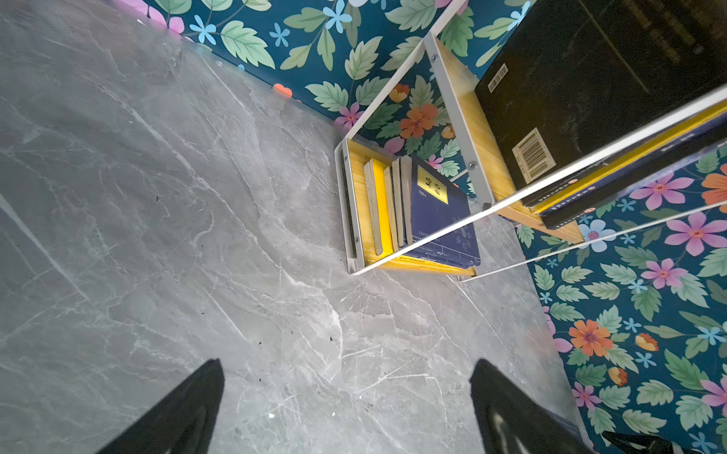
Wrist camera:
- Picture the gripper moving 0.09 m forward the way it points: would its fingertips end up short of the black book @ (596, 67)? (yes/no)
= Yes
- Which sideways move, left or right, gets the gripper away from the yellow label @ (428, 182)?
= left
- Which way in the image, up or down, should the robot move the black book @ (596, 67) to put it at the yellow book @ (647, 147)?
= down
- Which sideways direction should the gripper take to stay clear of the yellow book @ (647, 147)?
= left
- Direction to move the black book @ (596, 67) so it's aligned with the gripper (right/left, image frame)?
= left
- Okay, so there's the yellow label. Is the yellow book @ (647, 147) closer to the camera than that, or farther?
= closer
